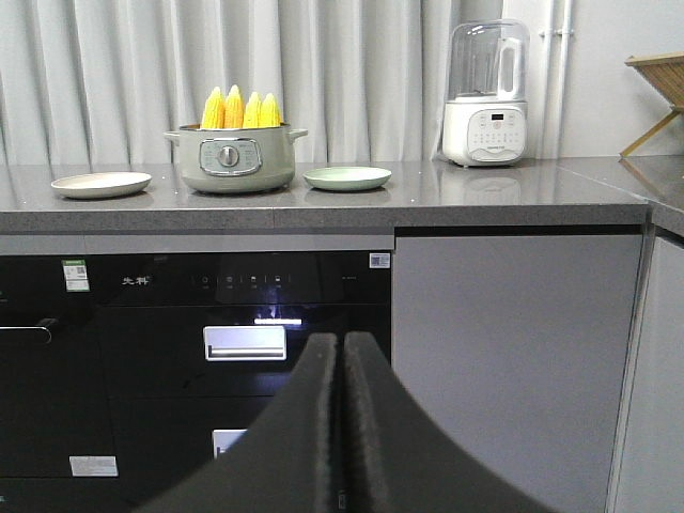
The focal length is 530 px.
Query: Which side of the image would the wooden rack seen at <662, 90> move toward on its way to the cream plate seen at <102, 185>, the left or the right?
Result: left
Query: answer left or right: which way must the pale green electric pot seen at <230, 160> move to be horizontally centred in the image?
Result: right
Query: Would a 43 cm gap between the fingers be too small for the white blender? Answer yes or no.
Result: no
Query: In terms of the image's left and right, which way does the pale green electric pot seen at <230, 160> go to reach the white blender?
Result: right
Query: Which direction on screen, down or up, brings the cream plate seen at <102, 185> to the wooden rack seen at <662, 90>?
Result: up
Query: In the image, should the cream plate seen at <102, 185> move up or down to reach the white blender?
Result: up
